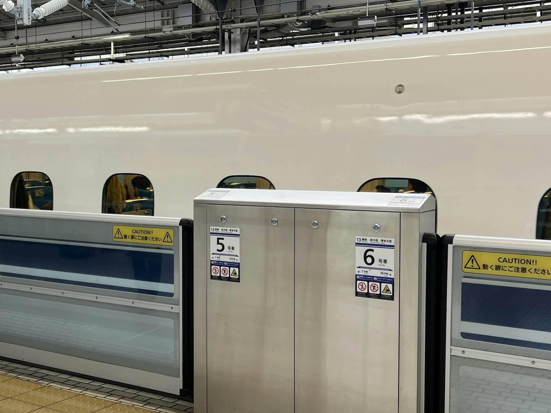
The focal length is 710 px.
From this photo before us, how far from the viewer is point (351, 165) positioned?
5648 mm

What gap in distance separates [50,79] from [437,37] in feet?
12.8

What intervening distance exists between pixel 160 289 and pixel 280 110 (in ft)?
6.27

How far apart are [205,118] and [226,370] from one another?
2593mm

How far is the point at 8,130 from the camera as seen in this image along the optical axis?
24.3ft

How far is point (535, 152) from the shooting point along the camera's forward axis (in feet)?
16.5

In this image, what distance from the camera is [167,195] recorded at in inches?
253

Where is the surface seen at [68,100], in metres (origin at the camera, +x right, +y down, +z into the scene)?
(-2.09, -1.06, 7.03)

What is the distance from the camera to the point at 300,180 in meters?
5.84

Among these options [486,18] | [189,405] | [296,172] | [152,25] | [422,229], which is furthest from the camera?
[152,25]

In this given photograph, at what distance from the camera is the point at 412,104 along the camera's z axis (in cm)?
548

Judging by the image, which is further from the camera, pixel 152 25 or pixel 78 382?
pixel 152 25

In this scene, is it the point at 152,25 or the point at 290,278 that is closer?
the point at 290,278

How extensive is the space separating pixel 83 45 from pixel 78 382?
1195 cm

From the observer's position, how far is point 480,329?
3.82 meters

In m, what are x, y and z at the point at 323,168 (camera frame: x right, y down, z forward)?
(0.38, -0.31, 5.75)

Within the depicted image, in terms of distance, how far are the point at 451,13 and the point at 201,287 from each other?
28.8 feet

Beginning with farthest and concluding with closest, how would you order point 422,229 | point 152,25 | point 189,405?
point 152,25, point 189,405, point 422,229

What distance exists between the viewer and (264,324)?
428 cm

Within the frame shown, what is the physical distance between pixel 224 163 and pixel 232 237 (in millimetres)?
1867

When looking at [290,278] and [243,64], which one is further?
[243,64]

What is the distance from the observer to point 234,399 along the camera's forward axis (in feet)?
14.5

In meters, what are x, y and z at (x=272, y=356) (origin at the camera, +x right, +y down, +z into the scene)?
(-0.02, 0.89, 4.25)
